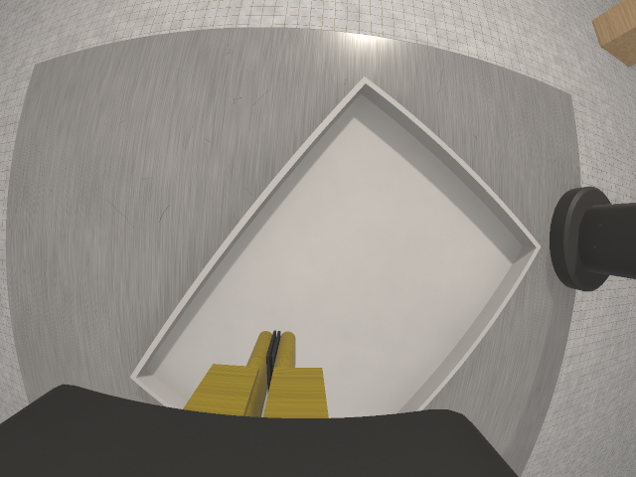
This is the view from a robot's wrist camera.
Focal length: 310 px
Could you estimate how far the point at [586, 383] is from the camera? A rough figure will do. ~116 centimetres
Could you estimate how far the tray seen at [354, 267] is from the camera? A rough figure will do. ~19 centimetres
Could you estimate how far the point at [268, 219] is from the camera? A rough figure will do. ~19 centimetres
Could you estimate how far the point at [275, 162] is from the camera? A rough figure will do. ~19 centimetres
